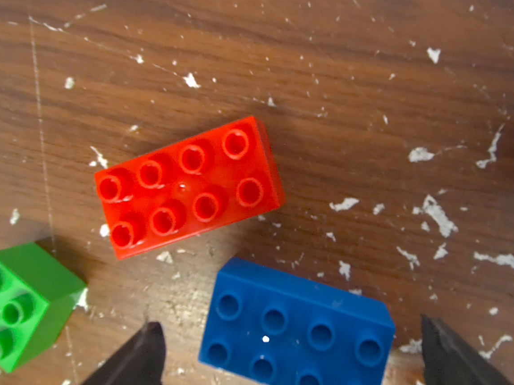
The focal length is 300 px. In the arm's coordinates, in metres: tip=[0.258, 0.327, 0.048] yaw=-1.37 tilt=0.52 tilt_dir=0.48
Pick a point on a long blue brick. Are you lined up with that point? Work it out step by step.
Long blue brick: at (297, 344)
Going straight down, the gripper lands at: (287, 335)
Error right in the image ~ 0.004 m
Error up in the image ~ -0.003 m
Image right, in the arm's axes = (cos(yaw), sin(yaw)) = (cos(-1.37), sin(-1.37)) = (0.199, -0.980)
Image up, in the arm's axes = (-sin(yaw), cos(yaw)) = (0.980, 0.199)
Move = error right * image right + error up * image up = 0.004 * (0.199, -0.980) + (-0.003) * (0.980, 0.199) = (-0.002, -0.005) m
Goal = tip + move = (0.258, 0.327) + (-0.002, -0.005) = (0.256, 0.322) m
Distance to move = sqrt((-0.002)**2 + (-0.005)**2) = 0.005 m
Lined up (within 0.02 m)? 0.005 < 0.02, so yes
